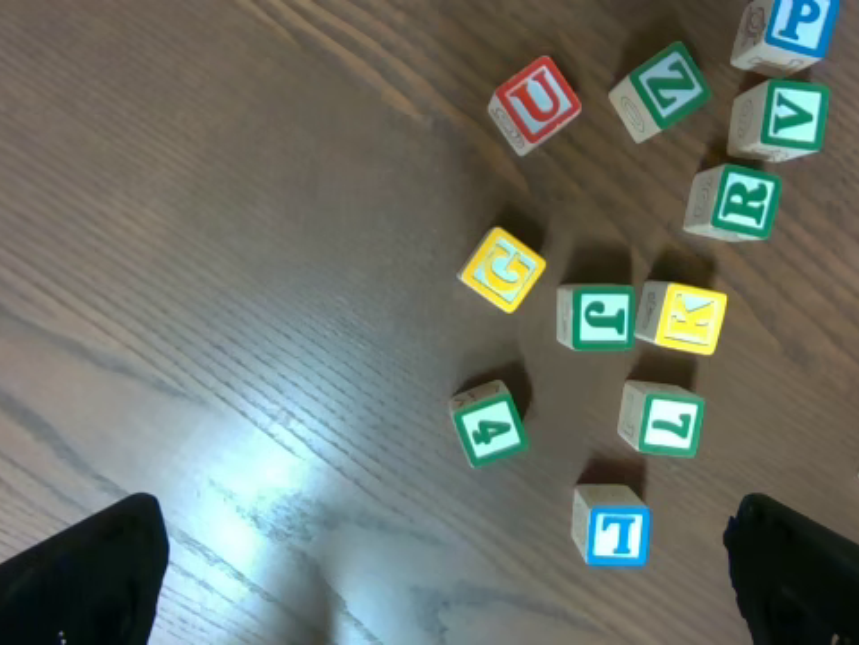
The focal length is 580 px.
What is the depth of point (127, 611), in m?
0.089
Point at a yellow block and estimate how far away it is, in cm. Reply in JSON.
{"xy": [503, 267], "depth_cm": 26.8}
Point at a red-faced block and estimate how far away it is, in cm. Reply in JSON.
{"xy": [535, 104], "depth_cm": 26.1}
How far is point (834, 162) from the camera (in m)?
0.298
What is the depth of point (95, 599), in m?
0.082
